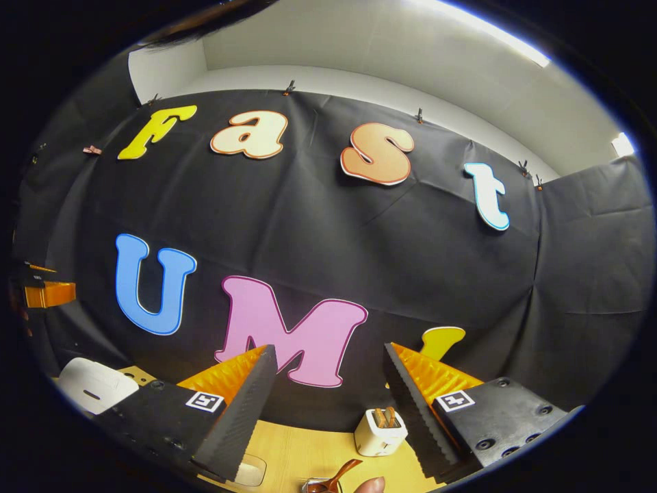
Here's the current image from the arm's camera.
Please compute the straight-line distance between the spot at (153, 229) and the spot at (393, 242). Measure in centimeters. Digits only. 66.1
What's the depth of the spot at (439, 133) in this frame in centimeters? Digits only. 68.3
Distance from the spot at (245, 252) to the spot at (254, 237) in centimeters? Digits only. 4.7
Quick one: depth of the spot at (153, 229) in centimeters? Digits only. 46.2
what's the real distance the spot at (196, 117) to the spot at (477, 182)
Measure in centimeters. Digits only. 101.2
